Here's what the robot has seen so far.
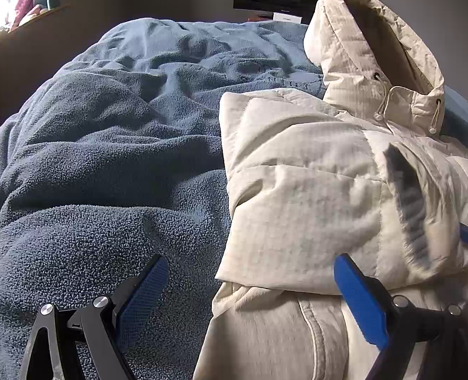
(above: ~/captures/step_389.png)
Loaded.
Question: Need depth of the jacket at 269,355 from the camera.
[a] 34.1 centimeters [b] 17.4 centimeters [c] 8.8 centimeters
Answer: c

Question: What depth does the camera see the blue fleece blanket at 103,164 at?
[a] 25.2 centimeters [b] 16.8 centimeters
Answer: b

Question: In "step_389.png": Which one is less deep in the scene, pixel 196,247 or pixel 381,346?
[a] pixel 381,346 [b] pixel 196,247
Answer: a

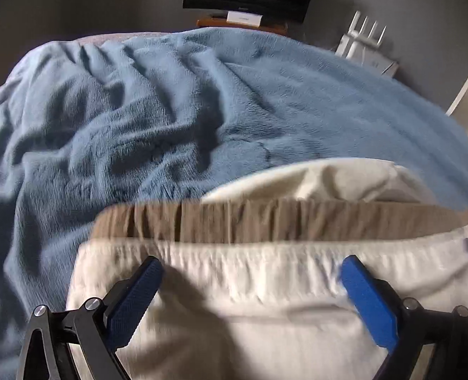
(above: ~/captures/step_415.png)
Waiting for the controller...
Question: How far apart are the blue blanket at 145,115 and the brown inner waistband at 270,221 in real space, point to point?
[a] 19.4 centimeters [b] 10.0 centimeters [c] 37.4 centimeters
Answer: a

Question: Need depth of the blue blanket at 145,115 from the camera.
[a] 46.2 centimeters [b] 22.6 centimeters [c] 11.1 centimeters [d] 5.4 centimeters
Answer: b

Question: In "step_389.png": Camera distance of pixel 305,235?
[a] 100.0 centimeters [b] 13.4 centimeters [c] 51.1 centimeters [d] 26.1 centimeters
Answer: b

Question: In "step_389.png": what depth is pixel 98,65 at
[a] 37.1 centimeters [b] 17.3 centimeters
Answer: a

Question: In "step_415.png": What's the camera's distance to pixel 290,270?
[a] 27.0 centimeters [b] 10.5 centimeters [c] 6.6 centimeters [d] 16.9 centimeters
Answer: b

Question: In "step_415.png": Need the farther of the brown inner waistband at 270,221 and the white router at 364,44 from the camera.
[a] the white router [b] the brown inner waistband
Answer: a

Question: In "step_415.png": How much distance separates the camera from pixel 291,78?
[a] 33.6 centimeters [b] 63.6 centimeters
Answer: a

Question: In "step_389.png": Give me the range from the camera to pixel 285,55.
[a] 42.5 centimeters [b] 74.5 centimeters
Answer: a

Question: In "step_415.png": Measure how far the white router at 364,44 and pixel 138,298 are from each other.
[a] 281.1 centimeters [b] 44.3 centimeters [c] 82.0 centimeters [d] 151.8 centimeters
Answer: d

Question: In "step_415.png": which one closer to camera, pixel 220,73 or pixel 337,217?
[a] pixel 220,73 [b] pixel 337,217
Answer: b

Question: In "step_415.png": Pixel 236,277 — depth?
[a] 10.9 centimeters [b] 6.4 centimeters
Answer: a

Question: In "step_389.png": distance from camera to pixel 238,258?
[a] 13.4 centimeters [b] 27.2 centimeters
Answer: a

